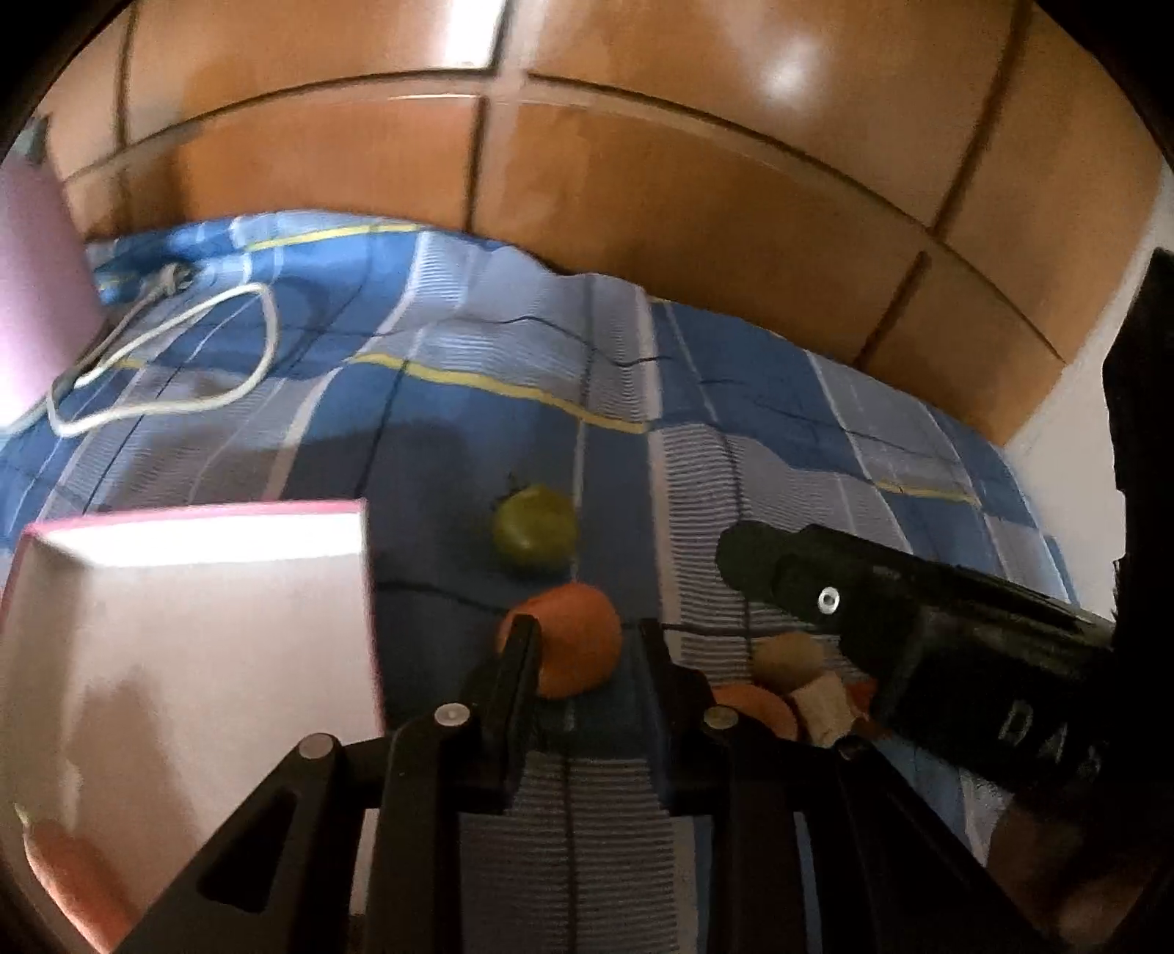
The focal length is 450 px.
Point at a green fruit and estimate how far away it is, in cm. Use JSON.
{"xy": [534, 527], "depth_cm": 15.8}
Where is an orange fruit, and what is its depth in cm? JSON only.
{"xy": [577, 646], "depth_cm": 13.7}
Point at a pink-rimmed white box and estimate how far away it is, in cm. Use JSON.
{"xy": [199, 514], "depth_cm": 11.7}
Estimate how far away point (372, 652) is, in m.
0.115
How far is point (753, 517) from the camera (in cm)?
19.8
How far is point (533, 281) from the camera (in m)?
0.257
